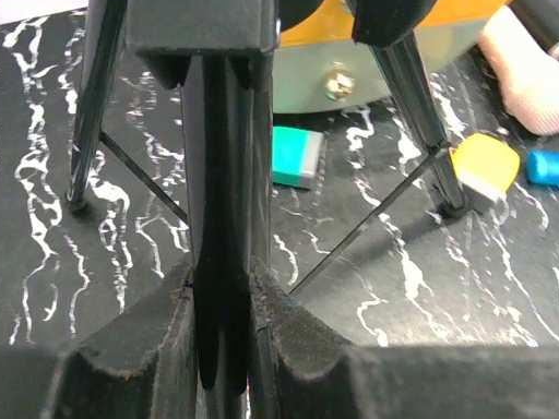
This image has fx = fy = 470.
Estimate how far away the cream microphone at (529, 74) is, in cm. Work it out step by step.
Actual span ~ 4.8 cm
Endpoints: (504, 101), (548, 55)
Span in the image = sqrt((548 - 504)**2 + (101 - 55)**2) = 64 px
Distance = focal length * actual span / span in the image = 470 * 4.8 / 64 = 35.2 cm
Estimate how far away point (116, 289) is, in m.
0.34
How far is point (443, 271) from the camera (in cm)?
33.3
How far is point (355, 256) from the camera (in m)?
0.34
